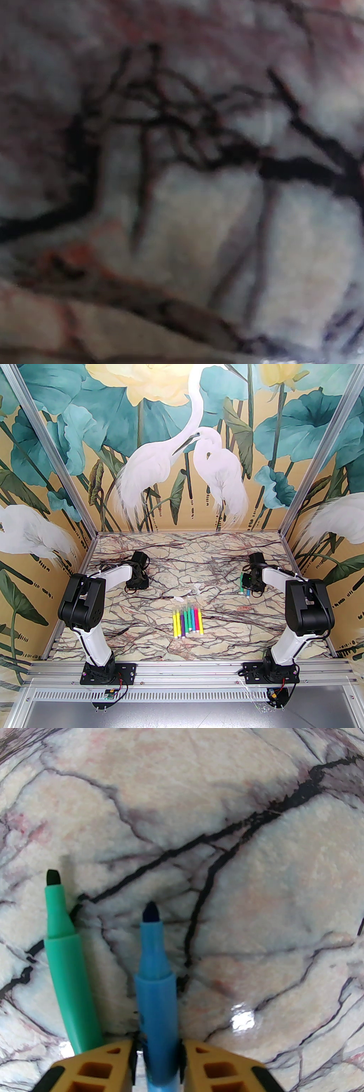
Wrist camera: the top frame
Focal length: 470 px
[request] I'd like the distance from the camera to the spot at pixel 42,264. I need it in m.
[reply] 0.084 m
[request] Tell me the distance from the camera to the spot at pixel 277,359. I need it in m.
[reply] 0.091 m
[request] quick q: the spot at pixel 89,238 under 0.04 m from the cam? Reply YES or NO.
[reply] NO
